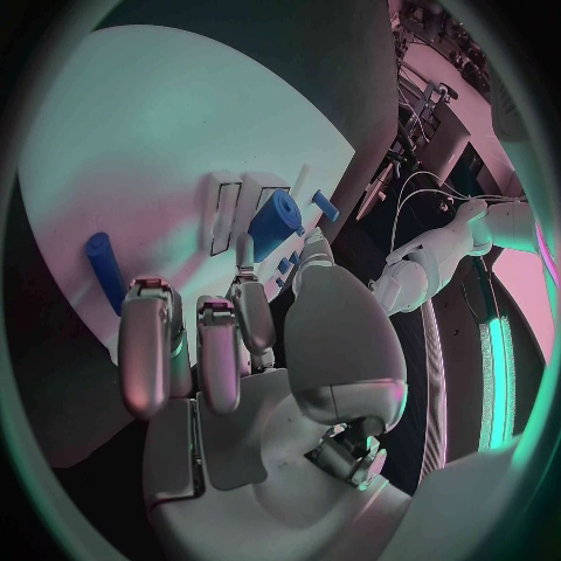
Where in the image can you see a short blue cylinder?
(275, 221)

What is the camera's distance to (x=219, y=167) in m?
0.09

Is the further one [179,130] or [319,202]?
[319,202]

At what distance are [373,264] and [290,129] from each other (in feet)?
7.77

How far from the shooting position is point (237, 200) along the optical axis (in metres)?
0.11

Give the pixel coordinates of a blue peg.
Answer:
(102, 265)

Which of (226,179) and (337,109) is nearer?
(226,179)

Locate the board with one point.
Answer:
(140, 140)

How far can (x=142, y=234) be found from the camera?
0.250 ft

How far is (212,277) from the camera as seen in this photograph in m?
0.17

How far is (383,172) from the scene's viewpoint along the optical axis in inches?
48.69

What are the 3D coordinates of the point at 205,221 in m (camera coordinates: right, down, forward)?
(-0.056, -0.037, 0.114)

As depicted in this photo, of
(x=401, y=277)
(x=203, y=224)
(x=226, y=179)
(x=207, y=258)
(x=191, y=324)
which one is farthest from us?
(x=401, y=277)

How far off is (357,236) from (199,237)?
2.45 metres

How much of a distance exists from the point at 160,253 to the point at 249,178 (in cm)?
8.0

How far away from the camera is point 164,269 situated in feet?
0.35

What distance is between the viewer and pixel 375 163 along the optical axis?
0.42 m

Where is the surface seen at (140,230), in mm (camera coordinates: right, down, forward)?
(-84, -24, 74)

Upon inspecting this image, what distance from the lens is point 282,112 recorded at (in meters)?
0.10

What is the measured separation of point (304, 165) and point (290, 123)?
2.23 inches
